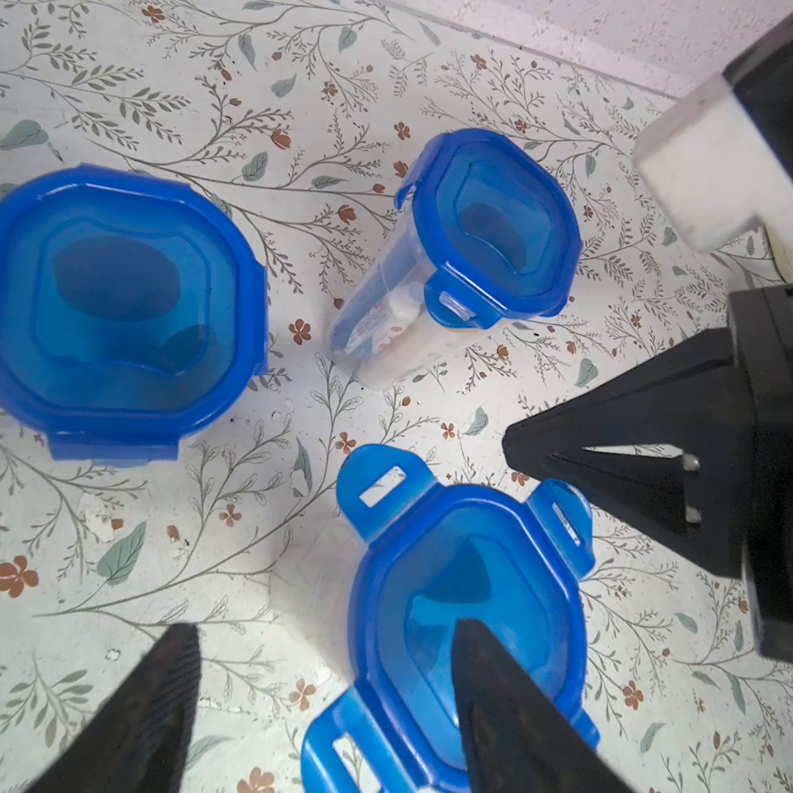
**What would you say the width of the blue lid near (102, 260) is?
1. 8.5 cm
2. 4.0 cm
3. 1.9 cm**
1. 8.5 cm

